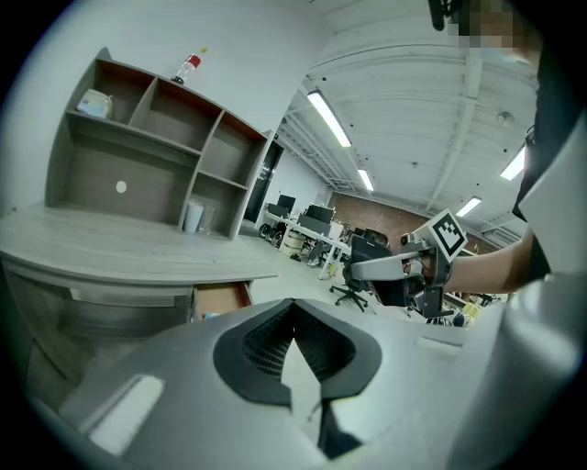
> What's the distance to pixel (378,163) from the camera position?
roughly 290 centimeters
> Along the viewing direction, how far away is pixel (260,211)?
roughly 384 centimeters
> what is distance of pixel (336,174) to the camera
roughly 435 centimeters
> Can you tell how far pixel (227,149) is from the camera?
roughly 61 centimeters
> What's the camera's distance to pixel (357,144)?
roughly 260 centimeters
